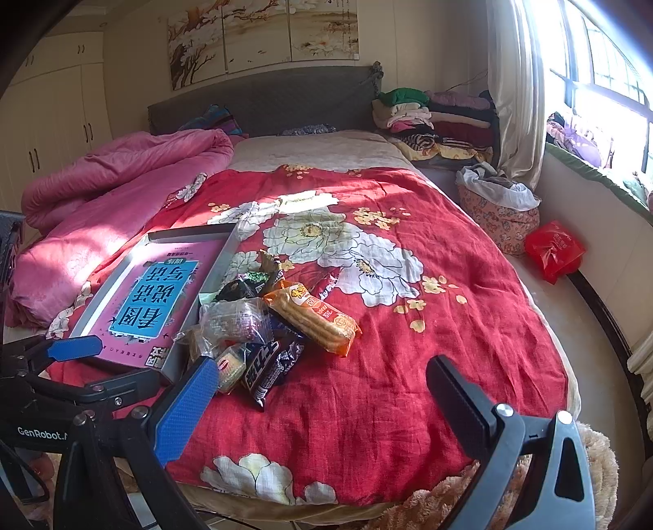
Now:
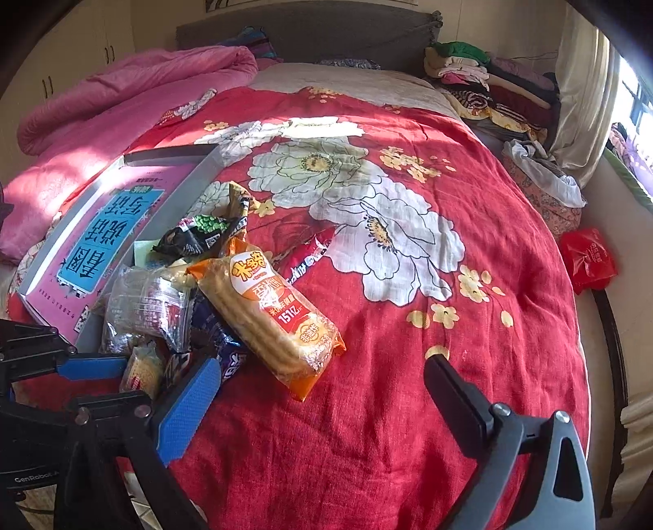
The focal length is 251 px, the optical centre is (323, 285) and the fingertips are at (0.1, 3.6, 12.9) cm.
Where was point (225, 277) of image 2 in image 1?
[288, 298]
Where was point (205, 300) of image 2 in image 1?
[275, 315]
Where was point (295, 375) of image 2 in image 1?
[338, 345]
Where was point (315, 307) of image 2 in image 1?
[339, 311]
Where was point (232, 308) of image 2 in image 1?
[295, 314]
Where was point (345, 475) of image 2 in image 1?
[382, 398]
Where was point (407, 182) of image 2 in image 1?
[376, 232]
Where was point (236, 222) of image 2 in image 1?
[275, 274]
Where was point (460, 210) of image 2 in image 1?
[416, 241]
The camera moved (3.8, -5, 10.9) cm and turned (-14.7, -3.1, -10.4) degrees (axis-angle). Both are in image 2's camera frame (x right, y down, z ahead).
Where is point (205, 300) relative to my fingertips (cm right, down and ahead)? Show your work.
In image 1: (275, 315)
Lens distortion: too large to triangulate
Estimated depth ≈ 13.7 cm
Right of the camera ≈ -7.0 cm
Down from the camera ≈ 0.9 cm
Offset = (right, down, depth) − fingertips = (-7.0, 0.9, 13.7) − (0.1, 3.6, 12.9) = (-7.1, -2.7, 0.8) cm
Is that point where the fingertips would close? no
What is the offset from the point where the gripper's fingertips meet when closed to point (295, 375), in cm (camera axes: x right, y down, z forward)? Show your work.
In image 1: (338, 345)
Lens distortion: small
Without the rotation = (338, 345) rotated by (14.7, 3.1, 10.4) degrees = (346, 283)
Shift in y = 283 − 375 = -92 px
Pixels from centre = 283 − 285 = -2 px
Depth = (focal length × move down − pixels from centre × move ahead) / shift = (251 × (-5) − (-2) × 10.9) / (-92) = (-1255 − (-21.8)) / (-92) = -1233.2 / (-92) = 13.4 cm
Right of the camera ≈ -1.6 cm
Down from the camera ≈ 5.1 cm
Offset = (right, down, depth) − fingertips = (-1.6, 5.1, 13.4) − (0.1, 3.6, 12.9) = (-1.7, 1.5, 0.5) cm
Is that point where the fingertips would close? maybe
